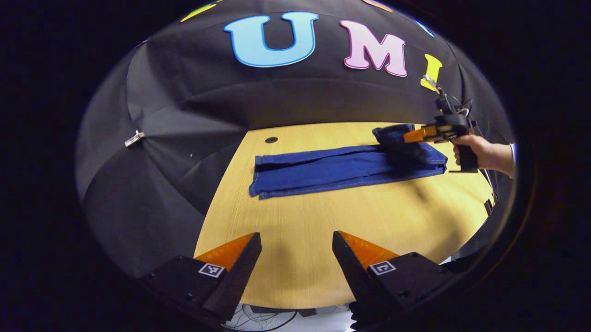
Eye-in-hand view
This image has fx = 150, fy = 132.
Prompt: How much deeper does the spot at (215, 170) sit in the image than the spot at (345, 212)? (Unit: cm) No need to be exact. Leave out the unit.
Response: 36

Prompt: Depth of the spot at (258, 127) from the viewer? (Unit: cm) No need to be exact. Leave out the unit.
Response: 65

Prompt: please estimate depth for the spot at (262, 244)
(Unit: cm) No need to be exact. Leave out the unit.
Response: 24

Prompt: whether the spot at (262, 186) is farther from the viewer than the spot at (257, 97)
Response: no

